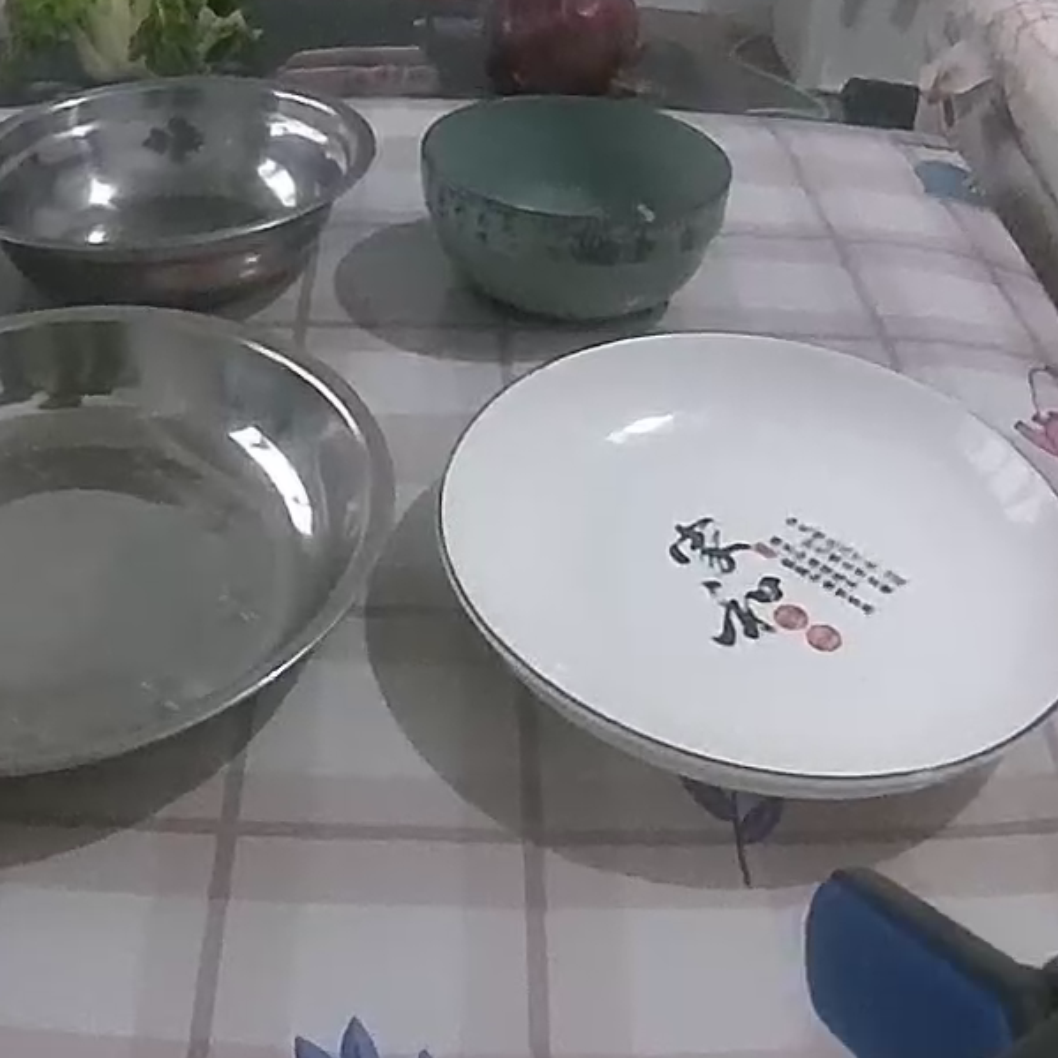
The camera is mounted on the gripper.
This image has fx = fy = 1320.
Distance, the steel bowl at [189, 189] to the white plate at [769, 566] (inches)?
roughly 11.6 inches
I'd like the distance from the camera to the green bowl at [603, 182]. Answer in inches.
roughly 20.5 inches
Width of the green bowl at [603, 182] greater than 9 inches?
no
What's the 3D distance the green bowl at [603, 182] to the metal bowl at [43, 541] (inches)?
roughly 10.8 inches
